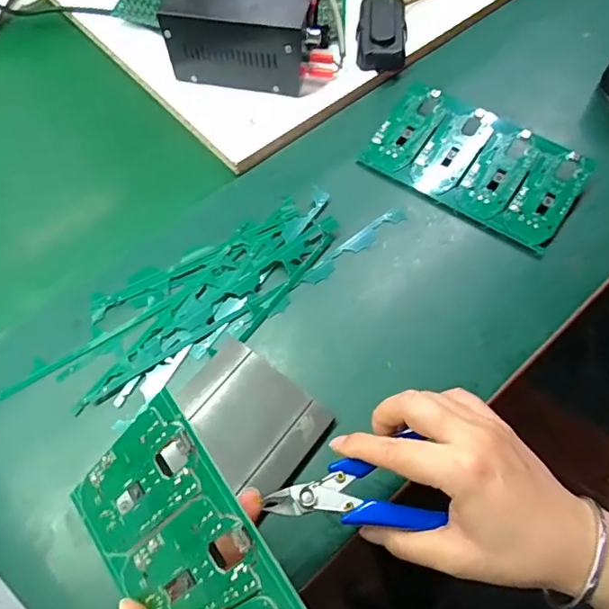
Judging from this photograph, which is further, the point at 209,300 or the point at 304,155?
the point at 304,155

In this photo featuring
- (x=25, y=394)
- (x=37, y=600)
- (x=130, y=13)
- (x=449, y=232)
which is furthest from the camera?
(x=130, y=13)

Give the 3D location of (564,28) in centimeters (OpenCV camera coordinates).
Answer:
(29.6, -31.4, 58.6)

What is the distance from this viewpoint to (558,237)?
1.479 ft

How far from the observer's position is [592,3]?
0.599m

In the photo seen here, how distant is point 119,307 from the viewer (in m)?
0.426

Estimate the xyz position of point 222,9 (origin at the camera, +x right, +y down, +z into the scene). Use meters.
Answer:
(-0.075, -0.271, 0.479)

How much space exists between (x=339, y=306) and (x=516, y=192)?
0.195 meters

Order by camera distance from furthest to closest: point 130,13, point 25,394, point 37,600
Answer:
point 130,13
point 25,394
point 37,600

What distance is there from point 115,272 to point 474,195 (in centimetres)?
32.3

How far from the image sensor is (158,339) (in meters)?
0.410

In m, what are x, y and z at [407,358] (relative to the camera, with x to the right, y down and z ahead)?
(0.080, 0.042, 0.400)

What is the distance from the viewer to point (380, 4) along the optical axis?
0.553m

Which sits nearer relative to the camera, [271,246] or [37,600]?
[37,600]

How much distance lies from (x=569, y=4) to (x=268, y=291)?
51.4 centimetres

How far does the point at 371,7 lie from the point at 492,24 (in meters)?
0.153

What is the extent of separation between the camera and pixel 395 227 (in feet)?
1.512

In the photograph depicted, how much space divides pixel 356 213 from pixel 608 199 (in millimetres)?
233

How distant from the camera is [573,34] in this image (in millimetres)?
577

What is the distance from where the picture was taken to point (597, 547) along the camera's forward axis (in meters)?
0.256

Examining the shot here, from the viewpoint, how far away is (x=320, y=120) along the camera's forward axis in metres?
0.507

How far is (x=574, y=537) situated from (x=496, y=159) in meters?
0.336

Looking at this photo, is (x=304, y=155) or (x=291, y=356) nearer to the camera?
(x=291, y=356)
